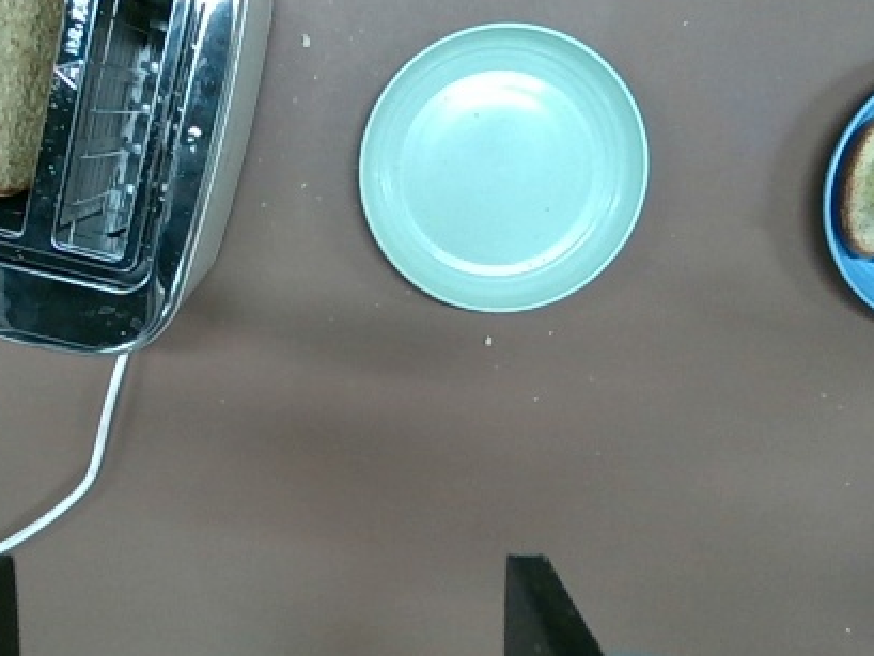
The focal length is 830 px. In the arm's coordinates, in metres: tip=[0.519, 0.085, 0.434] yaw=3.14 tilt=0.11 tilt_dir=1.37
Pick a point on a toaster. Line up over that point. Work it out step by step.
Toaster: pixel (84, 261)
Spot straight below the gripper: (315, 225)
Gap right in the picture ~ -0.112 m
Gap up in the picture ~ 0.012 m (measured parallel to the ground, though from here the point appears below the landing spot)
Picture right, in the arm's axes = (cos(yaw), sin(yaw)) = (cos(3.14), sin(3.14)) = (-1.000, 0.002)
Picture up, in the arm's axes = (-sin(yaw), cos(yaw)) = (-0.002, -1.000)
Move = gap right * picture right + gap up * picture up = -0.112 * (-1.000, 0.002) + 0.012 * (-0.002, -1.000) = (0.112, -0.012) m
Target = tip + move = (0.519, 0.085) + (0.112, -0.012) = (0.631, 0.073) m
Length of the move = sqrt(0.112**2 + (-0.012)**2) = 0.113 m
Lined up to begin with (within 0.02 m)? 0.113 >= 0.02, so no
